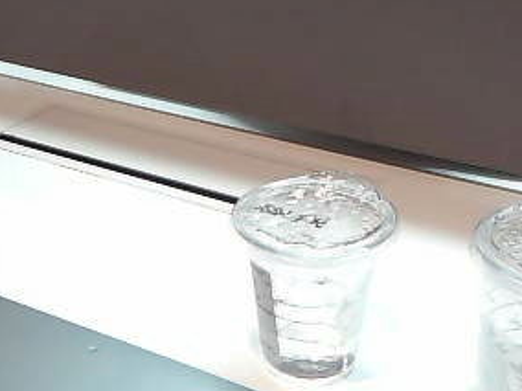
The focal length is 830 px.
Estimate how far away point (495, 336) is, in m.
0.433
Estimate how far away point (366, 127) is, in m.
0.770
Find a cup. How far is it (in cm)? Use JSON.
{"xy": [313, 230], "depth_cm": 46.3}
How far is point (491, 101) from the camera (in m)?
0.694
